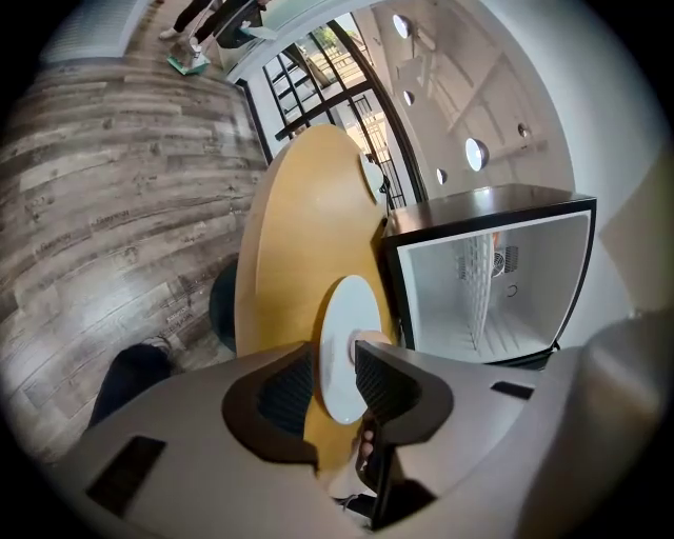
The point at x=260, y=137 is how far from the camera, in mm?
968
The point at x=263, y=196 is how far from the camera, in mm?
106
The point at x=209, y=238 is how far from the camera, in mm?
633
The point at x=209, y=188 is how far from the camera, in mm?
642
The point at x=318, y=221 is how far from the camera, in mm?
153
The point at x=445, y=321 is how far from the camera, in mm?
448
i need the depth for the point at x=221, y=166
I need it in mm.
707
